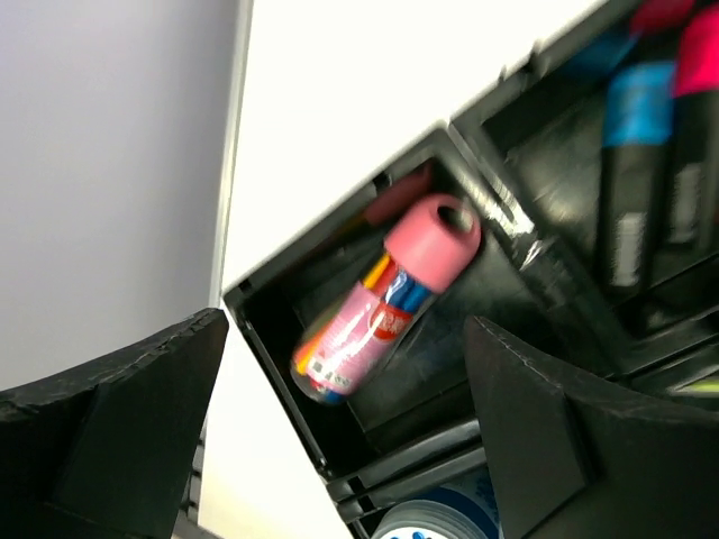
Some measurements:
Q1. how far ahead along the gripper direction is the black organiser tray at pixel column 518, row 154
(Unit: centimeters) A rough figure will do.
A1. 12 centimeters.

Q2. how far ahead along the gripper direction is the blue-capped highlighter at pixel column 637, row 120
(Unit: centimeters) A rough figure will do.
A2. 10 centimeters.

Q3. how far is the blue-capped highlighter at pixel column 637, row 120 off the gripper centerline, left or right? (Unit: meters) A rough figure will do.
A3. Right: 0.14 meters.

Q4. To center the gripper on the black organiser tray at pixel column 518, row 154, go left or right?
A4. Right.

